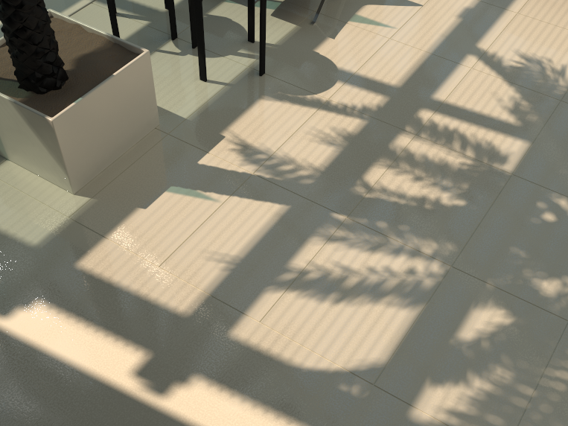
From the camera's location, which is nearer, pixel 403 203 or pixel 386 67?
pixel 403 203

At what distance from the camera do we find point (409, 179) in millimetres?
5090

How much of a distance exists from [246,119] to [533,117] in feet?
7.84

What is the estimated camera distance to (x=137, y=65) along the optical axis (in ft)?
16.2

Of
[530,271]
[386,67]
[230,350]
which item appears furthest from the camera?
[386,67]

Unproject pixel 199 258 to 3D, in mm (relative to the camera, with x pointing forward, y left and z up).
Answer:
(4444, 580, -307)

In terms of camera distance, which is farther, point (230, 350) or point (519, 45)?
point (519, 45)

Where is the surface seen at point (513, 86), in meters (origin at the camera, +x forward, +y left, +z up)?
(6.01, -2.00, 1.08)

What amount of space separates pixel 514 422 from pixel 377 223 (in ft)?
5.60

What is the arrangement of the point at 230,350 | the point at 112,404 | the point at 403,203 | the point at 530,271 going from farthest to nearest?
the point at 403,203, the point at 530,271, the point at 230,350, the point at 112,404

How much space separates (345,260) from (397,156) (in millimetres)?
1189

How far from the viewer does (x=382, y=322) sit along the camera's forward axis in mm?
4109

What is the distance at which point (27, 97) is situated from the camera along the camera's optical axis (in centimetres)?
460

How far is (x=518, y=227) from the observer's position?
477 centimetres

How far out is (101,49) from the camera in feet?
16.6

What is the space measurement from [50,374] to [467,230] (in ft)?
9.82

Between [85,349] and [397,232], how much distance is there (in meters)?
2.29

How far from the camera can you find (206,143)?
17.4 feet

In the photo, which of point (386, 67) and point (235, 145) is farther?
point (386, 67)

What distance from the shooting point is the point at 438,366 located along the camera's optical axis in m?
3.89

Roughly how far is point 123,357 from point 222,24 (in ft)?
12.4

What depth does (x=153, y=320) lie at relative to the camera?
4050 millimetres

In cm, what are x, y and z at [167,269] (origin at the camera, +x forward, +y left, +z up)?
(436, 78, -38)
